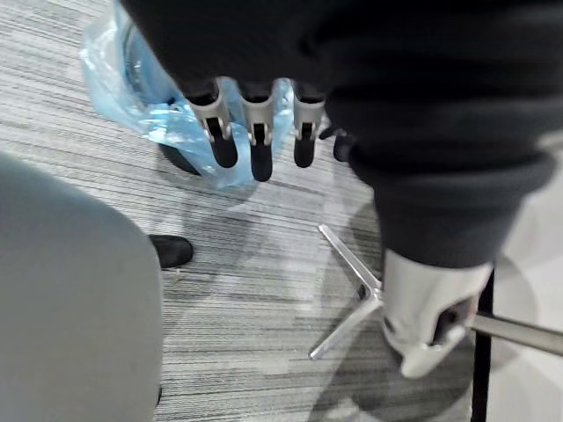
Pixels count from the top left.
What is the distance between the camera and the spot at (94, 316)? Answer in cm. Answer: 11.8 centimeters.
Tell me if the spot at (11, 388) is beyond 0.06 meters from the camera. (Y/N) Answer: Y.
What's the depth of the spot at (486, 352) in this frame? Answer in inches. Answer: 32.4 inches.
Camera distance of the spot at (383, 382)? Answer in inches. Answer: 28.8 inches.
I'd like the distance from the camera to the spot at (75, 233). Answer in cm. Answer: 11.6 centimeters.
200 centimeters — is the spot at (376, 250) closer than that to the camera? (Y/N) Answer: Y.
